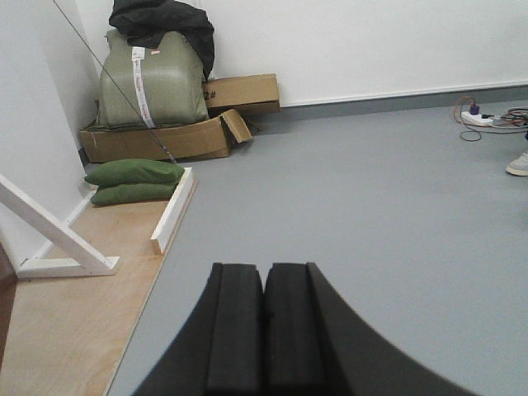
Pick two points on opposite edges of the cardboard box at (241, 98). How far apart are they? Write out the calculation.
Actual size ~ 24.1 cm
Edge pixels: (239, 76), (243, 114)
Size in pixels = sqrt((243 - 239)**2 + (114 - 76)**2) = 38 px
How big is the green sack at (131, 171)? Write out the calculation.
Actual size ~ 46.4 cm
Edge pixels: (89, 173), (184, 170)
Size in pixels = sqrt((184 - 89)**2 + (173 - 170)**2) = 95 px
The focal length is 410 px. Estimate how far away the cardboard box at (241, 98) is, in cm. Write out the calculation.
Distance = focal length * actual size / size in pixels = 410 * 24.1 / 38 = 260.0 cm
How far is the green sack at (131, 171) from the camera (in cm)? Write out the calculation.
Distance = focal length * actual size / size in pixels = 410 * 46.4 / 95 = 200.3 cm
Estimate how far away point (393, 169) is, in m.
2.095
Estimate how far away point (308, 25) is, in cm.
261.1
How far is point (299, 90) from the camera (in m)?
2.821
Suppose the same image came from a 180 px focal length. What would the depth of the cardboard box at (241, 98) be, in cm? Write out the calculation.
Distance = focal length * actual size / size in pixels = 180 * 24.1 / 38 = 114.2 cm
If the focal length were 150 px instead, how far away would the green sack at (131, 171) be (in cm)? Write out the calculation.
Distance = focal length * actual size / size in pixels = 150 * 46.4 / 95 = 73.3 cm
